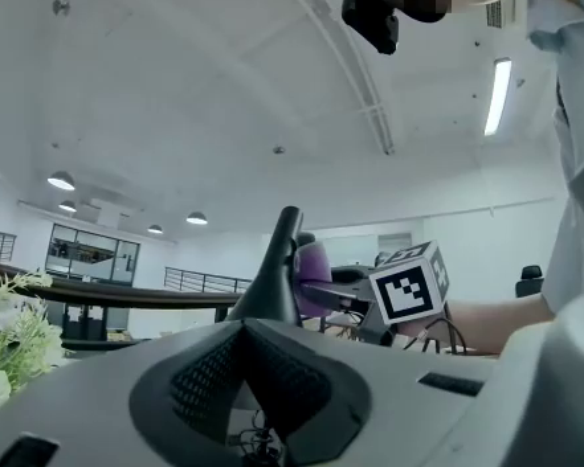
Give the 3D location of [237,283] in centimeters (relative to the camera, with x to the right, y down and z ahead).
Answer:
(-133.4, 129.4, 483.8)

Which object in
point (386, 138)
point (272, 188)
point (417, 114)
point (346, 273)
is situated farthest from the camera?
point (272, 188)

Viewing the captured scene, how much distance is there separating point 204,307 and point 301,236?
772 millimetres

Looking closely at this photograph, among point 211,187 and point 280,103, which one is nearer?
point 280,103

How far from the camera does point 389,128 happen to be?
2.82 m

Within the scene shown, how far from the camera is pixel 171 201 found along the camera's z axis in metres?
5.49

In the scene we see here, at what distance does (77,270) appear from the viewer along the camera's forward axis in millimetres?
4148

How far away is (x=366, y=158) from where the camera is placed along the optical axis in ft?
11.95

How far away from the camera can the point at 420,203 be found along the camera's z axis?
314.0 cm

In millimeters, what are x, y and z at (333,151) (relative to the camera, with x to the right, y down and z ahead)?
(842, -1584, 3761)

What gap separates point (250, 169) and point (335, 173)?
1913 millimetres

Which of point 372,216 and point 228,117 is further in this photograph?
point 372,216

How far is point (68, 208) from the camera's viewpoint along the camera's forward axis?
10.614ft

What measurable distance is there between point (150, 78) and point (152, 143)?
1591 millimetres

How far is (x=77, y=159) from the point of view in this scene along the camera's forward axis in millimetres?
2844

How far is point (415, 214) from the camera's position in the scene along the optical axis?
10.426 ft

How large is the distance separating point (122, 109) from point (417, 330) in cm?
407.6

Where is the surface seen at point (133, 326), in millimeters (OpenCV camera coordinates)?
(-5361, 3449, 5280)

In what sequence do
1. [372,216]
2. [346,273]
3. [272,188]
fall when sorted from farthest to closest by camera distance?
[272,188] → [372,216] → [346,273]

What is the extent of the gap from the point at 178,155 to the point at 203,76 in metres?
2.10

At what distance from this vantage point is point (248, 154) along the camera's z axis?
381.0 cm

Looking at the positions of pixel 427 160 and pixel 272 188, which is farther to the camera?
pixel 272 188

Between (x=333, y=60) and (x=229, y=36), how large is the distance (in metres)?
1.23
